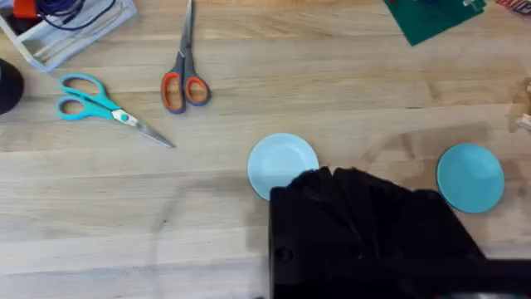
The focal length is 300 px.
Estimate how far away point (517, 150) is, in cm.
52.1
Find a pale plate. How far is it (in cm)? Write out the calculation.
Position in the image: (280, 162)
Edges: (249, 179), (307, 142)
Apparent size = sqrt((307 - 249)^2 + (179 - 142)^2) = 69 px
Actual size ≈ 11.2 cm
Depth = focal length * actual size / apparent size = 300 * 11.2 / 69 = 48.7 cm
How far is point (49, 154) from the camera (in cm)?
47.7
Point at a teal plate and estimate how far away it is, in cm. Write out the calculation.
Position in the image: (470, 176)
Edges: (470, 143), (470, 213)
Apparent size = 213 - 143 = 70 px
Actual size ≈ 11.7 cm
Depth = focal length * actual size / apparent size = 300 * 11.7 / 70 = 50.1 cm
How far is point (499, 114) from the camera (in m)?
0.531
